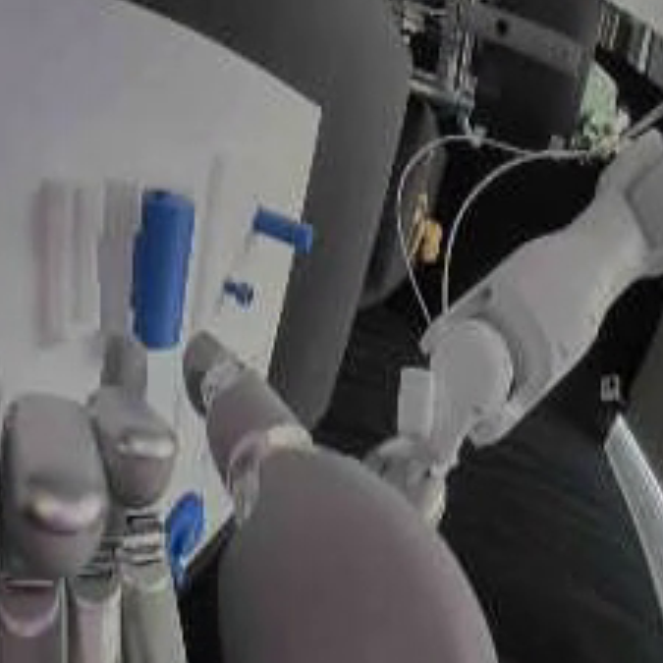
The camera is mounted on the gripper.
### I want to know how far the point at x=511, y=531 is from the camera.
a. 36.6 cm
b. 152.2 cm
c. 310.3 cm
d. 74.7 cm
b. 152.2 cm

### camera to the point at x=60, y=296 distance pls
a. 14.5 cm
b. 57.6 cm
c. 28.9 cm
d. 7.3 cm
a. 14.5 cm

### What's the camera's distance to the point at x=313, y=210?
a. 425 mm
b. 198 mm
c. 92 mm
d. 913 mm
a. 425 mm

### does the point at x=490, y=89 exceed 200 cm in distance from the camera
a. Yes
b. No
b. No

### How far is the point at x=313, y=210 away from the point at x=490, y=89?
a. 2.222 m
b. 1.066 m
b. 1.066 m

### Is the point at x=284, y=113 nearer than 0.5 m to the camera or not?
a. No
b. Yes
b. Yes

